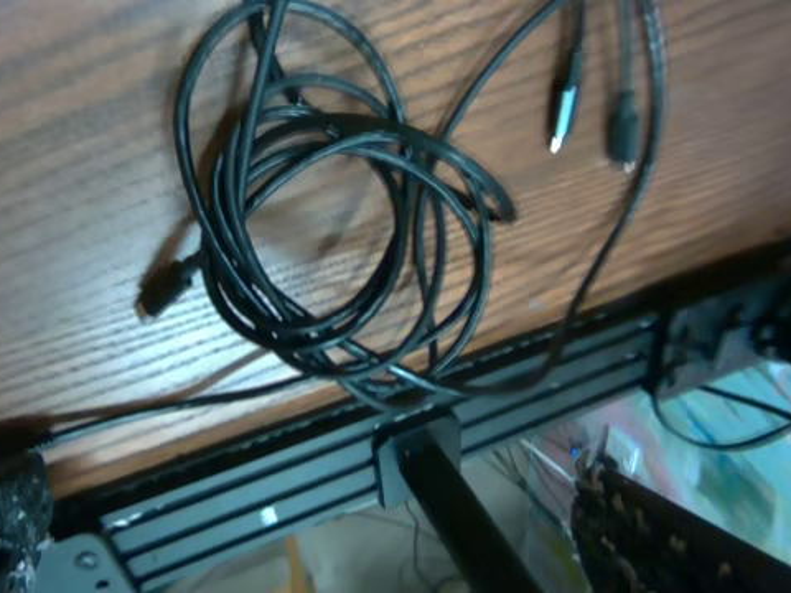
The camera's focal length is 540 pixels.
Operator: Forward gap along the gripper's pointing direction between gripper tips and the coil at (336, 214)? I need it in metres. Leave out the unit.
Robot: 0.143
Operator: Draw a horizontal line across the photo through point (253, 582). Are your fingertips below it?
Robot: nope
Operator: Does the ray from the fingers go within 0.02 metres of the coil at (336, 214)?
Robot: yep
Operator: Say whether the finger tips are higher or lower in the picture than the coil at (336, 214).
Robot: lower
